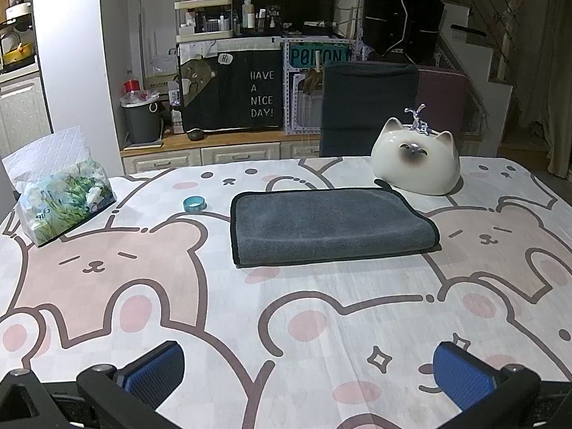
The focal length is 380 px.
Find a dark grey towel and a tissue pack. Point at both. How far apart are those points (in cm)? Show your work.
Dark grey towel: at (325, 224), depth ≈ 58.0 cm
Tissue pack: at (63, 199), depth ≈ 54.7 cm
Offset across the image ≈ 45.0 cm
Depth offset = 58.0 - 54.7 = 3.3 cm
Distance = √(offset across the image² + depth offset²) = √(45.0² + 3.3²) = 45.1 cm
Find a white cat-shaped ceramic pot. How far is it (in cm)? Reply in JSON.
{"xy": [415, 160], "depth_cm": 65.9}
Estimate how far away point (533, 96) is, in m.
2.651
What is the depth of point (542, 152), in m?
2.585
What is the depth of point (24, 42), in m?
1.589
